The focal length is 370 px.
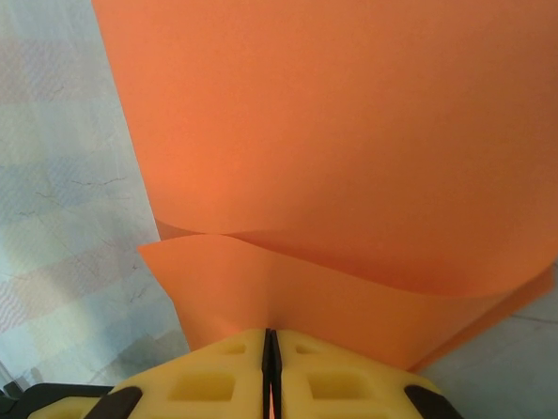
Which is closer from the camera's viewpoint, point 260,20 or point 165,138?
point 260,20

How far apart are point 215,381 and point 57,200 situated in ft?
0.425

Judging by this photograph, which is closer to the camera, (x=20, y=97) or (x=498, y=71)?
(x=498, y=71)

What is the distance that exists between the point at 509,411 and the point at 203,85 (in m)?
0.086

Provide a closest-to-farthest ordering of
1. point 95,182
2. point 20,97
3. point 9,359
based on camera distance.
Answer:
point 95,182 → point 20,97 → point 9,359

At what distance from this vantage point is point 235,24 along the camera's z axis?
2.89 inches

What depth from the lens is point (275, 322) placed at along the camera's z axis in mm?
90

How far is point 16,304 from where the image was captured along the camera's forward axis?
27.7 cm

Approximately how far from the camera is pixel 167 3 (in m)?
0.083

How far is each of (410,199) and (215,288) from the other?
2.36 inches

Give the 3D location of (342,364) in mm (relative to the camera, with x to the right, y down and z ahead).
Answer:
(12, 30, 71)

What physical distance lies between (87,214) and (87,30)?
0.069 m

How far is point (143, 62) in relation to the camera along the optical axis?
0.094 meters

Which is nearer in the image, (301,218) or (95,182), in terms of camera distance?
(301,218)

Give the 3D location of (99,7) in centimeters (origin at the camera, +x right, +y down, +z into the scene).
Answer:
(-5.0, -5.6, 9.9)

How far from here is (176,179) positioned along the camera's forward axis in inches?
3.91

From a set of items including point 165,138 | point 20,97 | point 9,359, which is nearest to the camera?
point 165,138

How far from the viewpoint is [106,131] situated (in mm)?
116

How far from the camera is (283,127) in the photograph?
0.073 m

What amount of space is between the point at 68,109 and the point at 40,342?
209 mm

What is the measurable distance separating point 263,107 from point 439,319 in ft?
0.167

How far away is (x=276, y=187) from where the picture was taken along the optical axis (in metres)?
0.078

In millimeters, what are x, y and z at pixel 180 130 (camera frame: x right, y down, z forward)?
(-25, -20, 92)
